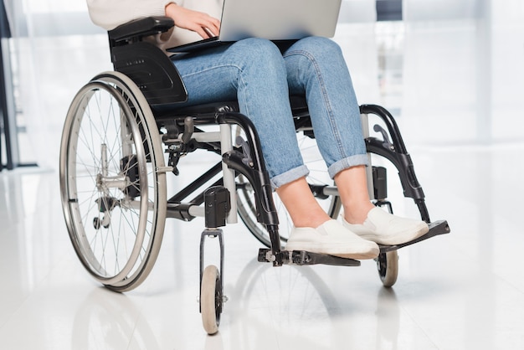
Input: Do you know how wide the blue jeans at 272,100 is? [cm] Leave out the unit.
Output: 32.4
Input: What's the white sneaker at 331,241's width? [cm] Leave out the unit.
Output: 8.3
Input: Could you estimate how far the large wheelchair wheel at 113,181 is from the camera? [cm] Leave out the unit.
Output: 305.4
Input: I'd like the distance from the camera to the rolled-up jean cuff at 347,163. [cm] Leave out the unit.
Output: 276.0
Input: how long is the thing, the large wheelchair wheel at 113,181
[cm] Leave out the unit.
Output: 63.3
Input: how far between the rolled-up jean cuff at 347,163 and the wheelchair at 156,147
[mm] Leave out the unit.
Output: 491
